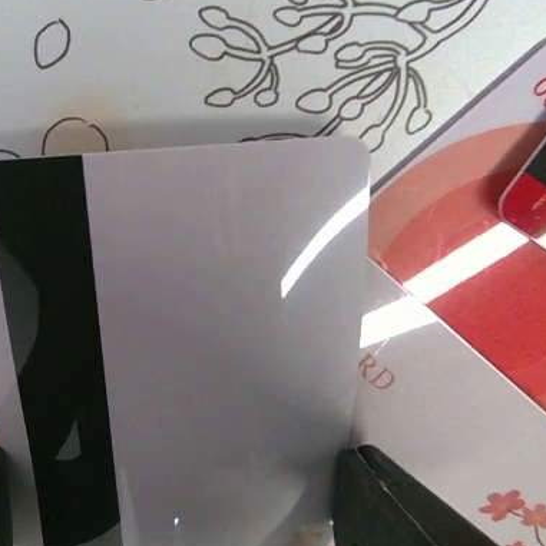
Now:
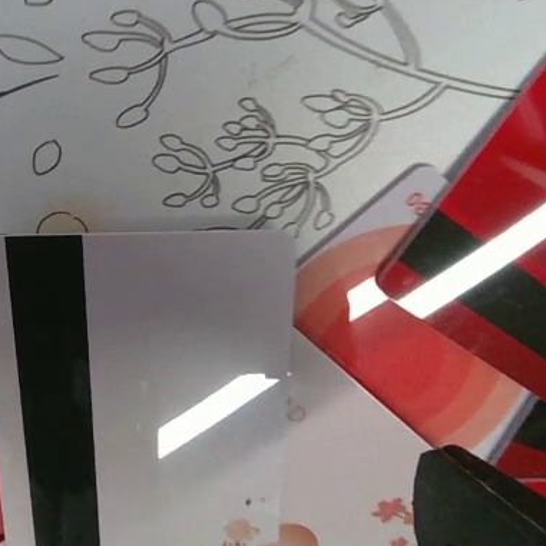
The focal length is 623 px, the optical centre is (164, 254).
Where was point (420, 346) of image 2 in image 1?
out of view
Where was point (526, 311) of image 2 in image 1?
out of view
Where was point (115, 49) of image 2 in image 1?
out of view
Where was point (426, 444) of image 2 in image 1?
out of view
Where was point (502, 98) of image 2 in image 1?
out of view
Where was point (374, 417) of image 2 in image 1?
[484, 386]
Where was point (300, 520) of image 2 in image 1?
hidden
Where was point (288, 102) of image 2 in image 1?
out of view
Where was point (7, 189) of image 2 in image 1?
[3, 89]
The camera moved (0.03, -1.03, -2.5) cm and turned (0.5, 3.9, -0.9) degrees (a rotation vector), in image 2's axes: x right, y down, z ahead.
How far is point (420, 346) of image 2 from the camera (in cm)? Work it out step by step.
Same point in image 1: out of view, so can't triangulate
Depth: about 11.5 cm
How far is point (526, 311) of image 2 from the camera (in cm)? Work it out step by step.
Same point in image 1: out of view, so can't triangulate
Depth: about 11.4 cm
